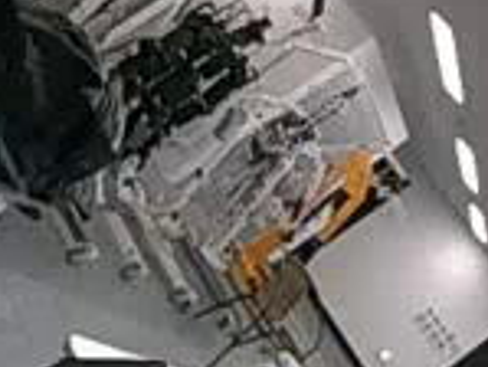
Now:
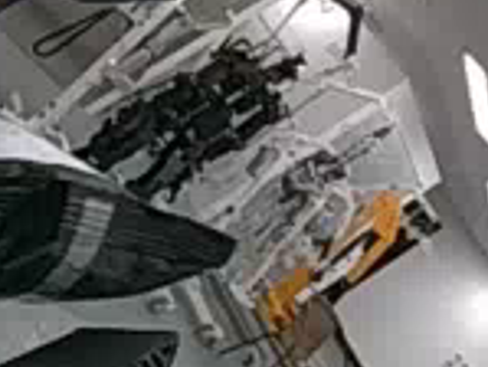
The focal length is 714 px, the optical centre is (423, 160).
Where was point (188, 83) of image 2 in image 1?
[153, 49]
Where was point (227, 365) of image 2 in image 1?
[202, 327]
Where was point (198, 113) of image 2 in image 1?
[163, 78]
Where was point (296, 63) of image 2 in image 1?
[262, 26]
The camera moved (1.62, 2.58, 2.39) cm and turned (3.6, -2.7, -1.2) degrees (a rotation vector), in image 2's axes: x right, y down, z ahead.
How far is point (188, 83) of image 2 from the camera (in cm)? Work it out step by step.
In image 1: (153, 49)
Lens distortion: small
Corrected for the turn = (153, 49) rotated by (-3.6, 2.7, 1.2) degrees = (195, 91)
Parallax in y = 91 - 83 = 8 px, too small to triangulate
Depth by eye ≈ 313.5 cm
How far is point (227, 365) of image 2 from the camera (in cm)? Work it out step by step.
In image 1: (202, 327)
Lens distortion: small
Corrected for the turn = (202, 327) rotated by (-3.6, 2.7, 1.2) degrees = (231, 368)
Parallax in x = 231 - 227 = 4 px, too small to triangulate
Depth by eye ≈ 444.0 cm
